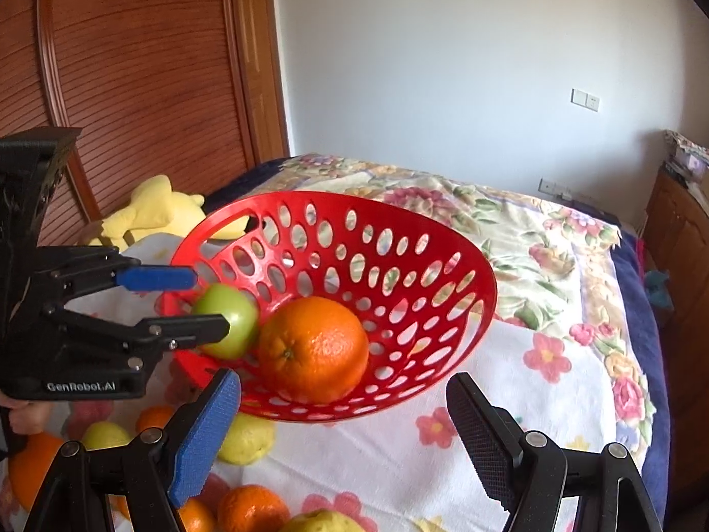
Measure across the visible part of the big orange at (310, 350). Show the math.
True size ≈ 7.6 cm
Opposite edges: (256, 336), (367, 366)
Size in pixels = √((367 - 256)² + (366 - 336)²) = 115 px
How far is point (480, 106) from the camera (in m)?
1.44
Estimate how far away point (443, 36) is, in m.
1.25
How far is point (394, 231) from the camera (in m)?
0.29
